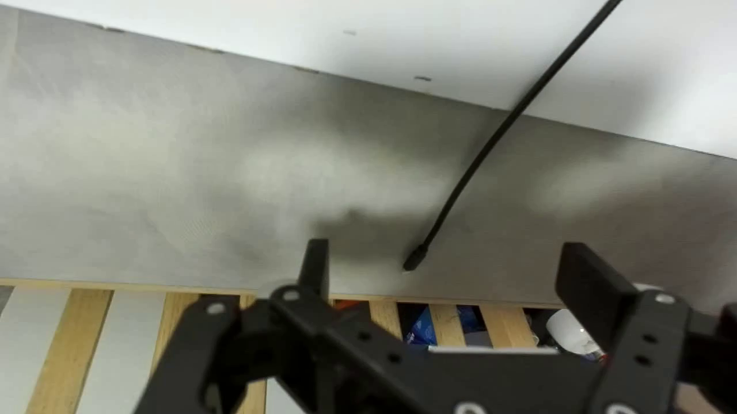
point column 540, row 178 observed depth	229 mm.
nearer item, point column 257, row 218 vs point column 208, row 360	Point column 208, row 360.
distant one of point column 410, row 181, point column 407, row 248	Point column 407, row 248.
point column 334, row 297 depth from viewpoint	276 mm.
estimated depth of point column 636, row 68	189 mm.
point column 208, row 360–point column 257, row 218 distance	130 mm.
